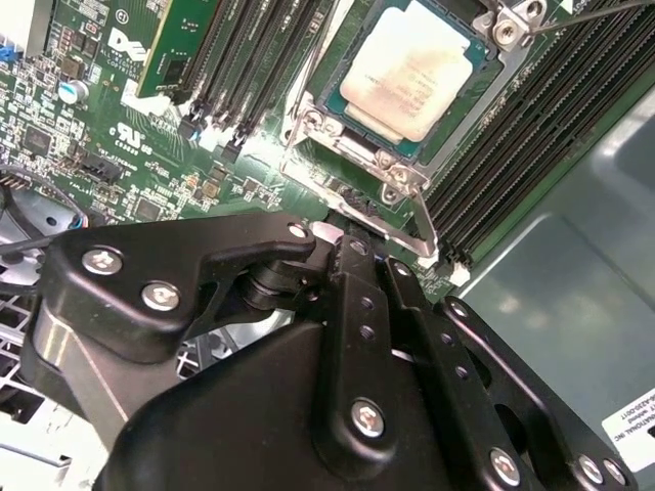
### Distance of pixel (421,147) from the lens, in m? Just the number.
0.183

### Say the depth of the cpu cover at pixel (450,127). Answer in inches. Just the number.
7.0

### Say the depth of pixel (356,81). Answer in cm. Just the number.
16.5

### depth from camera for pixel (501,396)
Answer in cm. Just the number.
10.0

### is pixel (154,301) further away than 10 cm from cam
no

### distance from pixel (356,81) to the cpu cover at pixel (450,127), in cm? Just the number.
4.7

